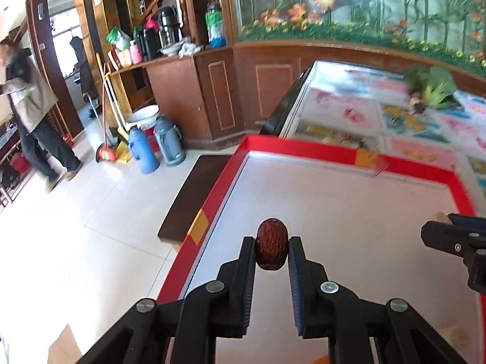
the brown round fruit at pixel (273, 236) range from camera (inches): 4
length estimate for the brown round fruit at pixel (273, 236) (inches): 1
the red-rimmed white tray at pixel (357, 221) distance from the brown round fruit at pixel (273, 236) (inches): 5
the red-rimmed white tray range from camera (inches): 7
